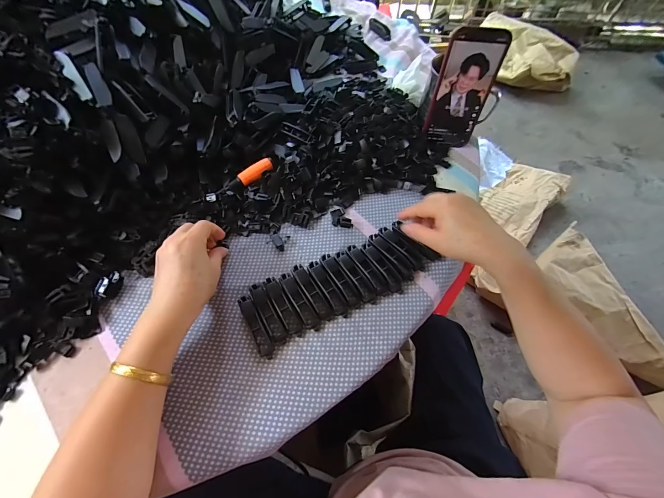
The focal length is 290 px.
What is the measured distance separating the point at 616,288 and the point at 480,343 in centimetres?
52.1

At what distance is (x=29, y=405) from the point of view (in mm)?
300

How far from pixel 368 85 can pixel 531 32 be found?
232.4 centimetres

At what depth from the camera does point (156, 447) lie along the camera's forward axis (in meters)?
0.271

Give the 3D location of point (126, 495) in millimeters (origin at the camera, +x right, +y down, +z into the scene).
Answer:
(-163, 195, 232)

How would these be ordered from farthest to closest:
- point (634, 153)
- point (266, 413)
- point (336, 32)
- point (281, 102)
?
point (634, 153), point (336, 32), point (281, 102), point (266, 413)

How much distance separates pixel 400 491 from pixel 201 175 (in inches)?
17.84

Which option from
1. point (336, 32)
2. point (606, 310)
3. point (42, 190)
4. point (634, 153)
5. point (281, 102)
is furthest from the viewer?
point (634, 153)

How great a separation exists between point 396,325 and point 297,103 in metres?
0.411

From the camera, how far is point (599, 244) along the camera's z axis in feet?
4.791

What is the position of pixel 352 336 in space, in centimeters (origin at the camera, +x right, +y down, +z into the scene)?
(2.4, 10.0, 33.6)

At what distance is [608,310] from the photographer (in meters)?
1.045

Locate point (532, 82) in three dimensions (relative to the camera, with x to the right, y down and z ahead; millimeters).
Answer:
(1305, -1081, 1909)

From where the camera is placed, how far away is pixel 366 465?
43.7 cm

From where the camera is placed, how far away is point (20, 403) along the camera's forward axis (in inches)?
11.81

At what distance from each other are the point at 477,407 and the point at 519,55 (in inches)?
93.46

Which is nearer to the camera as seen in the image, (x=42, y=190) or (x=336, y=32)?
(x=42, y=190)

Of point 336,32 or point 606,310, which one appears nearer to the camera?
point 336,32

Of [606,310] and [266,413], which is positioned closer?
[266,413]

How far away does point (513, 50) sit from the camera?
6.585 feet

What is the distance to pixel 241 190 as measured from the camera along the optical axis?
41.5 centimetres

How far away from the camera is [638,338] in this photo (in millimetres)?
1016

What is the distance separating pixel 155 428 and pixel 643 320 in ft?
4.685
